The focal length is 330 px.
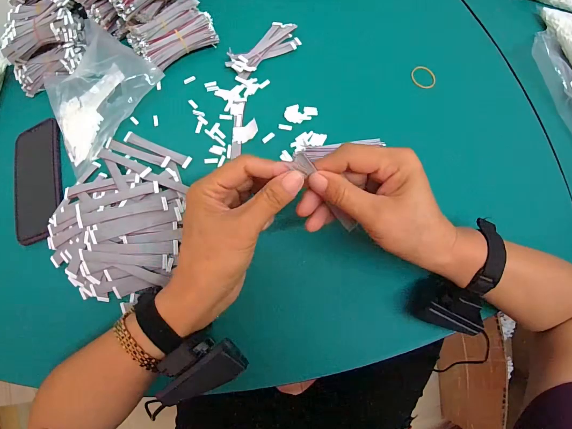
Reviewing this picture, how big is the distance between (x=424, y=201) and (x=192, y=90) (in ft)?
0.925

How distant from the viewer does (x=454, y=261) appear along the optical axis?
0.231 m

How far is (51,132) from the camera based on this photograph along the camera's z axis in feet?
1.113

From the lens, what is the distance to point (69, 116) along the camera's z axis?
1.078 feet

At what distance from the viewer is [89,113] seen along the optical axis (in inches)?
13.27

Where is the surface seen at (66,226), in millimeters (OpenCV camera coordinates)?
(-227, 20, 289)

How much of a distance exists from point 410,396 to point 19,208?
0.605 metres

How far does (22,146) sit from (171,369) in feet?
1.188

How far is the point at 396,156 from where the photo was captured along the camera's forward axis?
0.219 m

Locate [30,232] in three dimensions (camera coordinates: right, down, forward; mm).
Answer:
(-293, 32, 300)

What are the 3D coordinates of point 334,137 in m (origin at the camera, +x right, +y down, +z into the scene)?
(0.051, -0.079, 0.336)

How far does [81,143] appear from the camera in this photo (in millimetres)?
330

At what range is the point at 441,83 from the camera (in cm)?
35.7

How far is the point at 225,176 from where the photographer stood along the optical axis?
0.770ft

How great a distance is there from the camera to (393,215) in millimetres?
222
